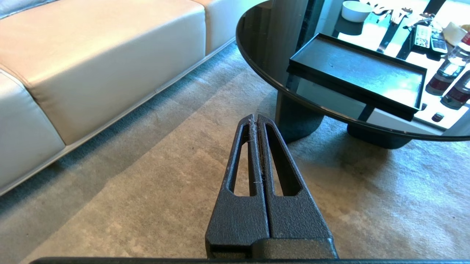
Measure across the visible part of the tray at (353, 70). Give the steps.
True size ≈ 36.4 cm
Opposite edges: (299, 50), (421, 96)
Apparent size = √((421 − 299)² + (96 − 50)²) = 130 px
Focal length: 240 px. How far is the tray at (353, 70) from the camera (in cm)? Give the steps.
Depth = focal length × true size ÷ apparent size = 240 × 36.4 ÷ 130 = 67.2 cm
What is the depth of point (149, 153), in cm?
100.8
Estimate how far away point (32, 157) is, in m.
0.726
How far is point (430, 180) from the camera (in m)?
0.992
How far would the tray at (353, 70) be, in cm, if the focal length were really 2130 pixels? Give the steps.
Depth = focal length × true size ÷ apparent size = 2130 × 36.4 ÷ 130 = 596.4 cm
